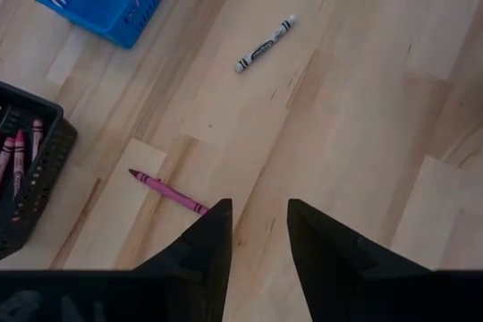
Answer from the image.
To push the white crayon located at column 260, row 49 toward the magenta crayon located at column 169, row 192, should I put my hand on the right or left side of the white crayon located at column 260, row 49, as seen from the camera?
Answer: Right
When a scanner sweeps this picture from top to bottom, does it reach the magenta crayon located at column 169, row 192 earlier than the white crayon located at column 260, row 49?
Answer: No
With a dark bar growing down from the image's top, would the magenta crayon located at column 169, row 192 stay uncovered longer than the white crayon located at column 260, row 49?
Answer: Yes
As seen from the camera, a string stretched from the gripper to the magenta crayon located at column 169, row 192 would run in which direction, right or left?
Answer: Left
